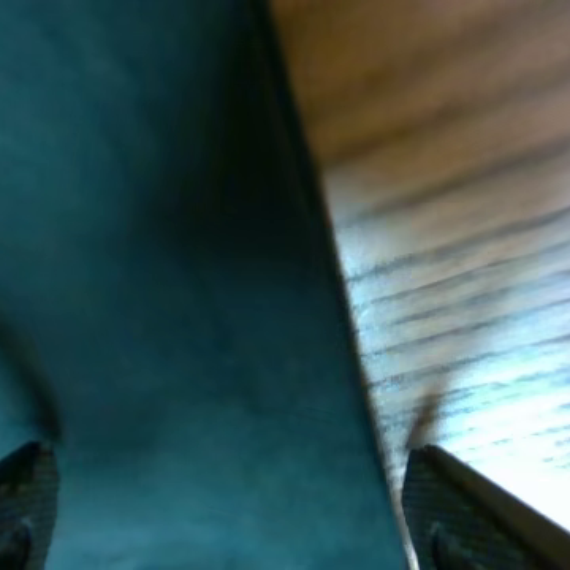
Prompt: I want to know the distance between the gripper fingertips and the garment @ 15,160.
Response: 6.4 centimetres

